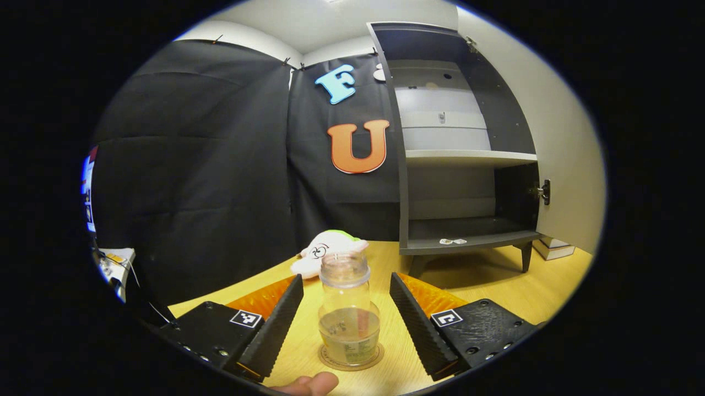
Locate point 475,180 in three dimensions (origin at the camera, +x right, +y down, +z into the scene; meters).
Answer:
(0.413, -0.075, 0.473)

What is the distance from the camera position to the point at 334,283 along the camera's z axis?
4.05 inches

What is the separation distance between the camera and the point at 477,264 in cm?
38.1

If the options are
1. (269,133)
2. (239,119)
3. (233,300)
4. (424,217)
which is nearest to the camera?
(233,300)

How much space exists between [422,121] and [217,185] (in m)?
0.869

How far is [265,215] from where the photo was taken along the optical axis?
2.582 feet

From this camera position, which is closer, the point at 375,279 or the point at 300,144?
the point at 375,279

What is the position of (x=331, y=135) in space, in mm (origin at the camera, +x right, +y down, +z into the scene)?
(-93, -371, 825)

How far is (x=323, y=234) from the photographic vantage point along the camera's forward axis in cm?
50.1

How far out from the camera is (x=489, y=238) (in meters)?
0.271

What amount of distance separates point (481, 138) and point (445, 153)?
0.370 meters

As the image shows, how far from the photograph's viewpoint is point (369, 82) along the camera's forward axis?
2.543 ft

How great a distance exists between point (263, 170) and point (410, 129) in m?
0.683

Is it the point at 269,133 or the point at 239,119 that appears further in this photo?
the point at 269,133

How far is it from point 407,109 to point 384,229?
0.558m

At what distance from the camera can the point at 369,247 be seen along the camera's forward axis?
0.677 m

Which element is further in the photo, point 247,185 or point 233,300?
point 247,185

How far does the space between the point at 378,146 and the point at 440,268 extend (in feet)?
1.996

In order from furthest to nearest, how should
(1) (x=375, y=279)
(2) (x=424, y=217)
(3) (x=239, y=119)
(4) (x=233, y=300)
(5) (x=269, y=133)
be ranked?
(5) (x=269, y=133) > (3) (x=239, y=119) > (2) (x=424, y=217) > (1) (x=375, y=279) > (4) (x=233, y=300)

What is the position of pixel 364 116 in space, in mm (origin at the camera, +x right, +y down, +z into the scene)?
(71, -468, 779)

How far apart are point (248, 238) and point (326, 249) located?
498 millimetres

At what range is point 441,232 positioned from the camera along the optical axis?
37.4 cm

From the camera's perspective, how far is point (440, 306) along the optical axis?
80 millimetres
